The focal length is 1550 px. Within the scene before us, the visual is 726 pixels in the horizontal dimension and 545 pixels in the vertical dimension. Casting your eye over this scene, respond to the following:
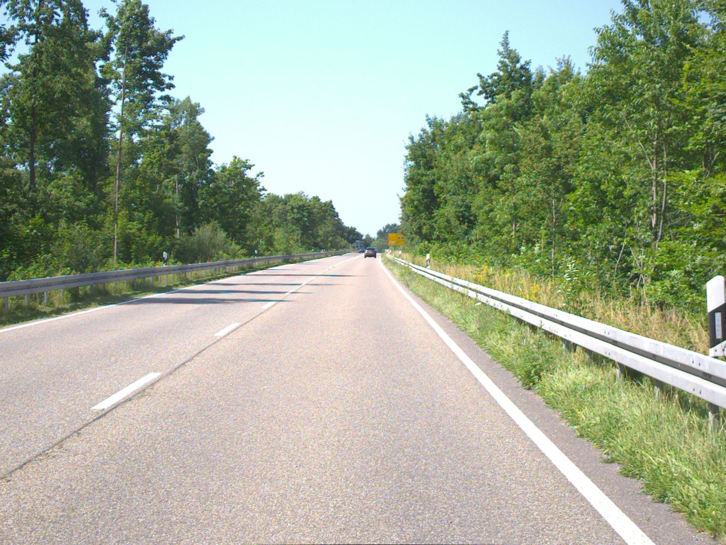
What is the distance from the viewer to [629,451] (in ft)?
36.3

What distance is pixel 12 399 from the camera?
1514cm

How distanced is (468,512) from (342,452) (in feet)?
8.65

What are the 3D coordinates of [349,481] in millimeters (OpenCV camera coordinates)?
(-89, 1350, 10148)

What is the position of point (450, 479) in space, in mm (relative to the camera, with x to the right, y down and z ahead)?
(574, 1344, 10176)

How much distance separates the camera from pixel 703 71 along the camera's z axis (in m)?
30.2

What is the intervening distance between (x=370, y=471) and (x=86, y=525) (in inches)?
99.9

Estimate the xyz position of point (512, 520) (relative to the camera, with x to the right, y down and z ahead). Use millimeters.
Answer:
(829, 1371, 8650)

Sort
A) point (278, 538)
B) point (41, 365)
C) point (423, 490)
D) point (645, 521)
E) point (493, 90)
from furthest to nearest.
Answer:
1. point (493, 90)
2. point (41, 365)
3. point (423, 490)
4. point (645, 521)
5. point (278, 538)

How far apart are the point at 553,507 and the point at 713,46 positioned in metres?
24.1

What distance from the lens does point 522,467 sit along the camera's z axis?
10.8 m

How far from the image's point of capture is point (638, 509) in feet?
30.0

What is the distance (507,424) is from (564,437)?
992 millimetres

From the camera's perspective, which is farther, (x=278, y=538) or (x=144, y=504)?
(x=144, y=504)

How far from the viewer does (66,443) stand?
38.8ft

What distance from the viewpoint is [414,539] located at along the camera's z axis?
27.1ft

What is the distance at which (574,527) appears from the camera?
853 cm

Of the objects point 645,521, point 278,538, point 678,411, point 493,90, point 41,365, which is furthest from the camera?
point 493,90

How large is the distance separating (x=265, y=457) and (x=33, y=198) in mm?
51678

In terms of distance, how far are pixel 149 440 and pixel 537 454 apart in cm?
302

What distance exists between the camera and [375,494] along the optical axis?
378 inches

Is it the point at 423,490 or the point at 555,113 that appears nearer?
the point at 423,490
